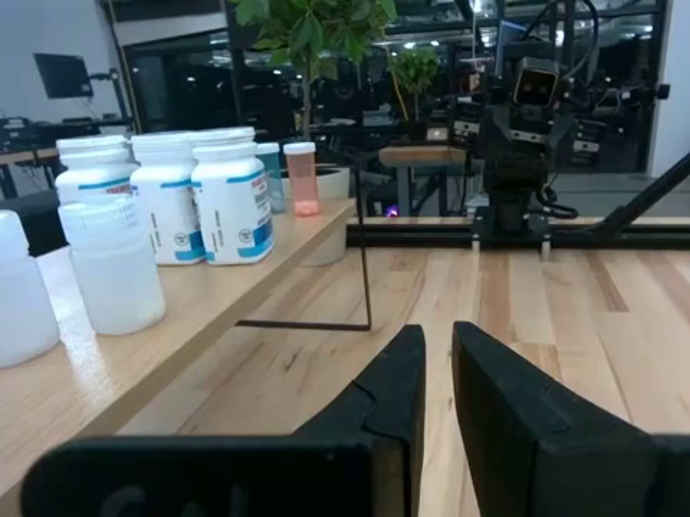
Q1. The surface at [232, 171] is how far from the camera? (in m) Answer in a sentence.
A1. The distance from the camera to the surface at [232, 171] is 0.291 m.

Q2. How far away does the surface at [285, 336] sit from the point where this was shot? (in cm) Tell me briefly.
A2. The depth of the surface at [285, 336] is 52.5 cm.

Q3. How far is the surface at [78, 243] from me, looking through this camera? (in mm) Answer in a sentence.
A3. From the lens, the surface at [78, 243] is about 219 mm away.

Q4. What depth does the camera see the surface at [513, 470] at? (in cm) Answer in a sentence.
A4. Measured from the camera, the surface at [513, 470] is 6.3 cm away.

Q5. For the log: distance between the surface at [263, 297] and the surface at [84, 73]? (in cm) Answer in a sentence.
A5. The segment joining the surface at [263, 297] and the surface at [84, 73] has a length of 450.4 cm.

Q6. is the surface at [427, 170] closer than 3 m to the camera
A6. yes

